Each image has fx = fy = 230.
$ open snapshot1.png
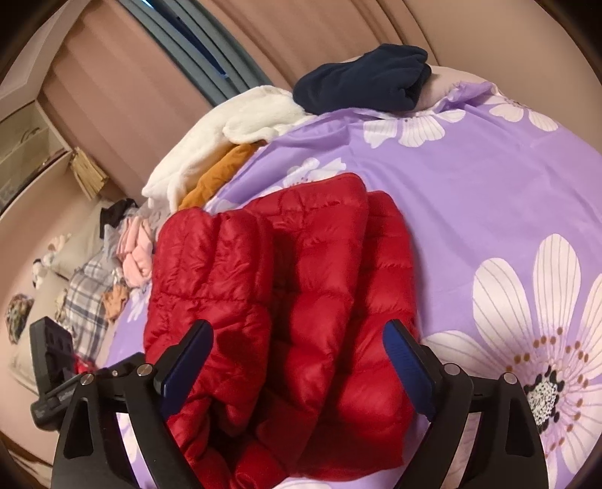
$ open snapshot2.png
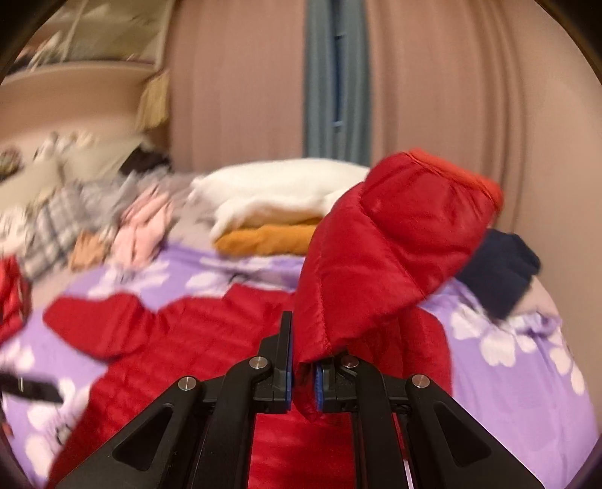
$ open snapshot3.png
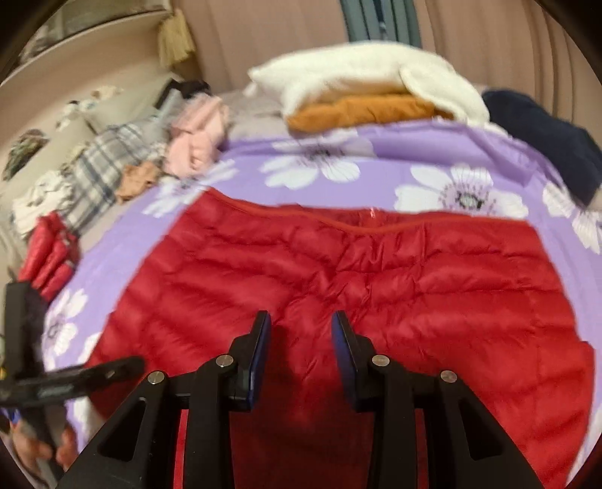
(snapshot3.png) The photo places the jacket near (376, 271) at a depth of 16 centimetres.
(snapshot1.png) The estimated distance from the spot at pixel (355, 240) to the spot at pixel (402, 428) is 13 centimetres.
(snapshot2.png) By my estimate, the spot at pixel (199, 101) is 113 centimetres from the camera.
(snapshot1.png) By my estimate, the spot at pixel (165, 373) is 7 centimetres from the camera.
